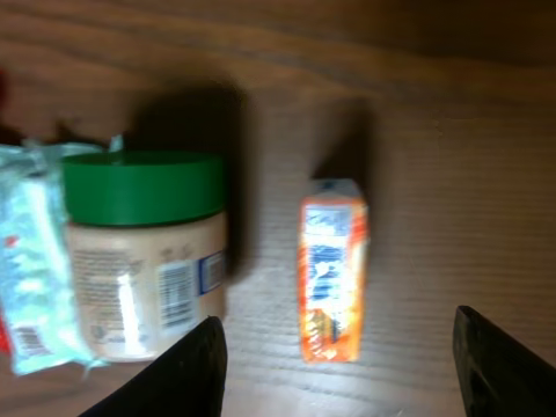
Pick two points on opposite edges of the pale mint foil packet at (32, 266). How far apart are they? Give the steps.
Physical size ≈ 13.0 cm
Edge pixels: (32, 141), (32, 372)
Apparent size = 372 - 141 = 231 px
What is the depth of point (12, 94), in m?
0.196
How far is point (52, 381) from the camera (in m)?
0.235
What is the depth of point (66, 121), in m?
0.198
